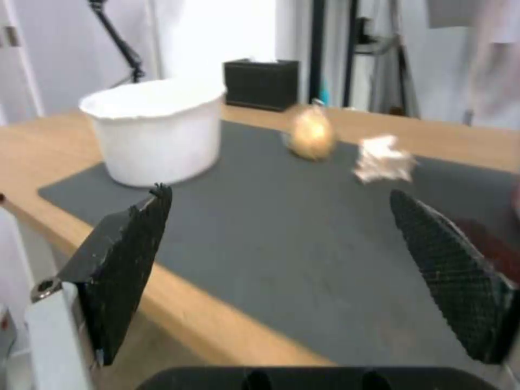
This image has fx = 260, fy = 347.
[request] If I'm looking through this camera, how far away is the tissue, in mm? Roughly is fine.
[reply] About 414 millimeters
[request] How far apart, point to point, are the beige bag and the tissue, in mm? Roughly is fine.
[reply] About 119 millimeters
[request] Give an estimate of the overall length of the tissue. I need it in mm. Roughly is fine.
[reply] About 91 millimeters
